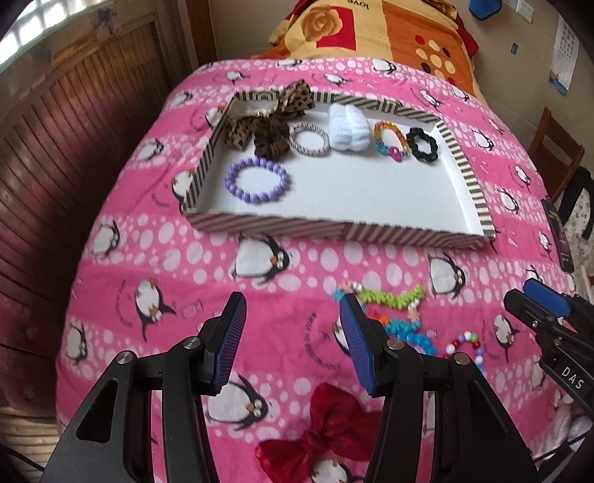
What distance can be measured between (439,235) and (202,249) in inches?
9.04

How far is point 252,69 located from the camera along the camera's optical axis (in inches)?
14.69

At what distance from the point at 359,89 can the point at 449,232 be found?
298 mm

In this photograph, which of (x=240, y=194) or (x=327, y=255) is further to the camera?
(x=240, y=194)

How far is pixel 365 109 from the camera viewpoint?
12.18 inches

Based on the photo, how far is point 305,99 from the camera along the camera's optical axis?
28.0 cm

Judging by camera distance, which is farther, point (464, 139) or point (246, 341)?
point (464, 139)

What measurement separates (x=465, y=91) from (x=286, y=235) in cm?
55.2

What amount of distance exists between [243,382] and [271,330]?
5.1cm

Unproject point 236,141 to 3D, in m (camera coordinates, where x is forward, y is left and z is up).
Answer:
(0.265, 0.073, 0.123)

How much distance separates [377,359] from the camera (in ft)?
0.231

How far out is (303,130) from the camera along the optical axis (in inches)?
11.76

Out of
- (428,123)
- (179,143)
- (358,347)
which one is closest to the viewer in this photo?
(358,347)

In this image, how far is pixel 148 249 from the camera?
0.211 m

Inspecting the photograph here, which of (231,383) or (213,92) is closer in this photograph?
(231,383)

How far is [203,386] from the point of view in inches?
2.44

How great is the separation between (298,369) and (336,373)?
0.031m

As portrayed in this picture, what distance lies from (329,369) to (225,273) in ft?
0.403

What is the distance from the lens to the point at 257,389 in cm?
16.0

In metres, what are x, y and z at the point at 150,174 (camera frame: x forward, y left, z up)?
(0.251, 0.188, 0.086)

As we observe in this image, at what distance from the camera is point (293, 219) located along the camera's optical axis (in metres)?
0.193

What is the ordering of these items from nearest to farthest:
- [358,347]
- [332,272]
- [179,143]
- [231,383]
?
[358,347] → [231,383] → [332,272] → [179,143]

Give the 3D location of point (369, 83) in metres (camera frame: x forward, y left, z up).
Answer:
(0.348, -0.135, 0.292)
